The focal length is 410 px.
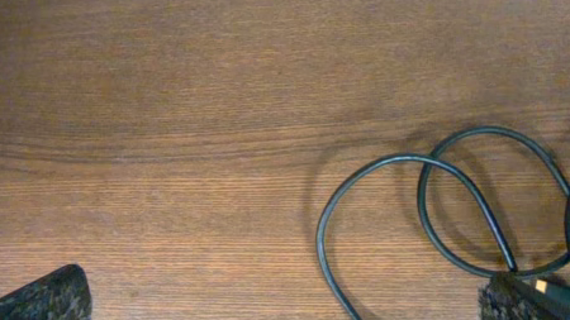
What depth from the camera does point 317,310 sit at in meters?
0.282

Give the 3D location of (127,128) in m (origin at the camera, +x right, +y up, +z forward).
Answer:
(-0.126, 0.025, 0.330)

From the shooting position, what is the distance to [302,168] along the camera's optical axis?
1.006ft

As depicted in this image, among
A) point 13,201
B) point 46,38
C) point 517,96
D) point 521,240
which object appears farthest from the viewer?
point 46,38

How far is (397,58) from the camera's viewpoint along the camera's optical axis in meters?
0.320

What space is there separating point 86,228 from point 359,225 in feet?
0.665

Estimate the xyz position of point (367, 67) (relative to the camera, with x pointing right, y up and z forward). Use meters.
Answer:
(0.065, 0.073, 0.321)

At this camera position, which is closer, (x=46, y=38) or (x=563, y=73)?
(x=563, y=73)

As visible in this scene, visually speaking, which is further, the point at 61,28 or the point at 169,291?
the point at 61,28

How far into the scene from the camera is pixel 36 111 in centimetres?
34.3

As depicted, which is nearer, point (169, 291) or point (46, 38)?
point (169, 291)

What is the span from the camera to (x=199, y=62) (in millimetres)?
338

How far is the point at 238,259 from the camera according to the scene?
296 millimetres

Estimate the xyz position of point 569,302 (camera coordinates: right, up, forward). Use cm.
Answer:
(18.5, -9.3, 26.3)

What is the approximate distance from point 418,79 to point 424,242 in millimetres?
123

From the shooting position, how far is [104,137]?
1.085 feet

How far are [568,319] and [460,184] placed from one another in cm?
23.3

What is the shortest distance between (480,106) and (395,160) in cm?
7.8

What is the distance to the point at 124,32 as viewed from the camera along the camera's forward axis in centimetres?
35.3

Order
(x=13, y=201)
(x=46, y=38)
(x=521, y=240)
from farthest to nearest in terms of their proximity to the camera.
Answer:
(x=46, y=38), (x=13, y=201), (x=521, y=240)

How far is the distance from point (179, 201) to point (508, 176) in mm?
240

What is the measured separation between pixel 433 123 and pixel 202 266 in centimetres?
19.9

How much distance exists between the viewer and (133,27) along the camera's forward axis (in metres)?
0.353
